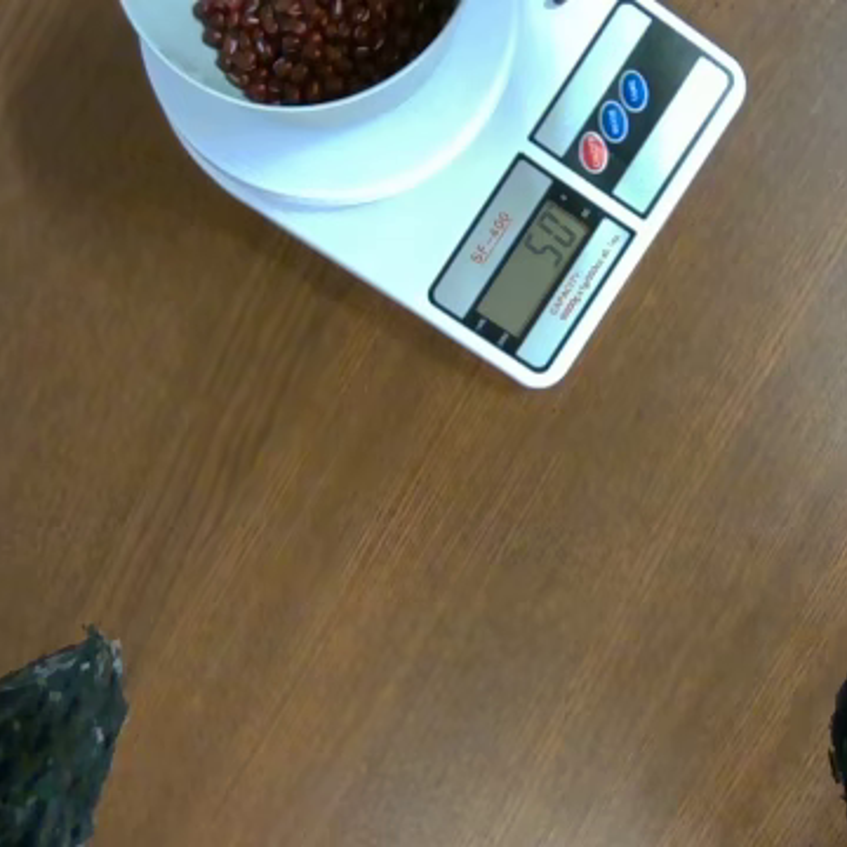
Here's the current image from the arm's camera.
Moving straight along its axis, the tool tip reaches the level of the scale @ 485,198 after 23.3 cm.
To aim the arm at the bowl @ 365,104, jog it 4.0 cm to the left and 5.7 cm up.
In the wrist view, the vertical jog that puts the tool tip in line with the scale is 2.1 cm up.
In the gripper's forward direction, the gap from the tips to the bowl @ 365,104 measures 19.4 cm.
